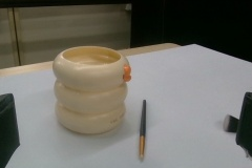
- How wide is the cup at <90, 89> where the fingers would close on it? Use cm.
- roughly 9.8 cm
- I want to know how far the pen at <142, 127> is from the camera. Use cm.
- roughly 32.3 cm
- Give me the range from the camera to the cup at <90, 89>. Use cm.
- roughly 27.5 cm
